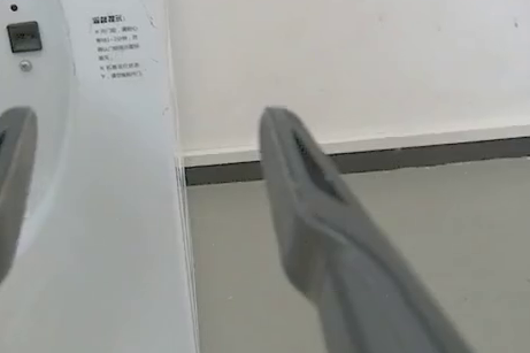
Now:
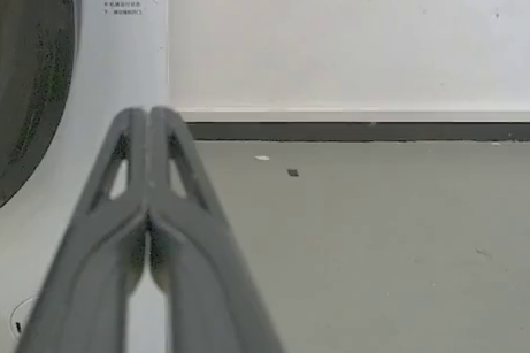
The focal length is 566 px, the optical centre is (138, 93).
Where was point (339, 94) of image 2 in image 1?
[359, 123]
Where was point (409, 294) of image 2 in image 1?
[462, 337]
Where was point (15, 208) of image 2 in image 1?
[25, 292]
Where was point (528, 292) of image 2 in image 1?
out of view
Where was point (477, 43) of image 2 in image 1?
[497, 56]
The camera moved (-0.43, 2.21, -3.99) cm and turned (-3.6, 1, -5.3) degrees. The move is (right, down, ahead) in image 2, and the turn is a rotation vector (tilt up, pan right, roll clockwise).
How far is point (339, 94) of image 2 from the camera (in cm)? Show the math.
Match in image 1: (359, 123)
Lens distortion: small
With the camera's turn undone = (359, 123) rotated by (3.6, -1, 5.3) degrees = (345, 107)
Shift in y = 107 - 94 = 13 px
Pixels from centre = 107 - 93 = 14 px
Depth = (focal length · move down - pixels from centre · move ahead) / shift = (566 · 2.21 - 14 · (-3.99)) / 13 = (1250.86 - (-55.86)) / 13 = 1306.72 / 13 = 100.5 cm
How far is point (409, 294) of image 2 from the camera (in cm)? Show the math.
Match in image 1: (462, 337)
Lens distortion: too large to triangulate
Depth by eye ≈ 74.0 cm
